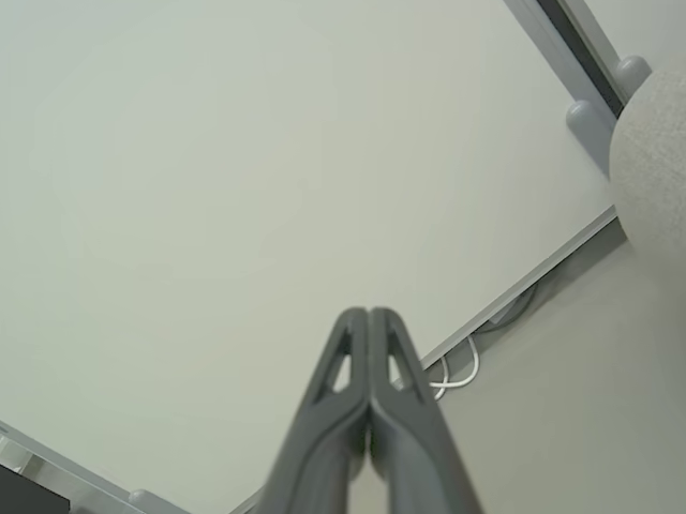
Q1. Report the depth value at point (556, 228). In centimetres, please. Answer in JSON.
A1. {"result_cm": 76.0}

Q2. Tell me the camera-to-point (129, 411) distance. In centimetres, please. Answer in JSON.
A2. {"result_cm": 86.1}

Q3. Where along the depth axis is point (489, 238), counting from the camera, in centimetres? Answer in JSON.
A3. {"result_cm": 76.0}

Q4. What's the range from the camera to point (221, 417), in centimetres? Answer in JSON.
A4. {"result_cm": 87.7}

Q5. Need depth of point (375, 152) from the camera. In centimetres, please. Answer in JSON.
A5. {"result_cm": 70.2}

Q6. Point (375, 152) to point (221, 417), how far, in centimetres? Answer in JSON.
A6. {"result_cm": 50.9}

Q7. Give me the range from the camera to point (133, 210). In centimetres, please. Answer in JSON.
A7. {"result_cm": 72.0}

